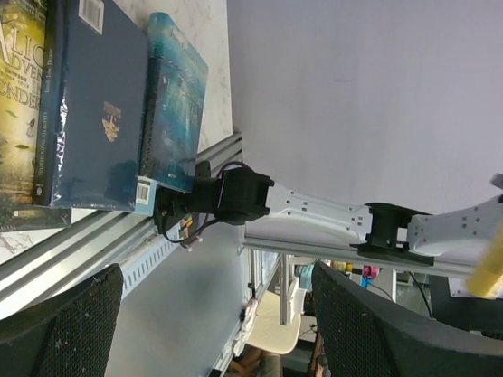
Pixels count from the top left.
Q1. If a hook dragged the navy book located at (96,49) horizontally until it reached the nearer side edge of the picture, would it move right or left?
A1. left

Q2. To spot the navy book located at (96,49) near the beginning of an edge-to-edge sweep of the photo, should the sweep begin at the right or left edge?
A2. left

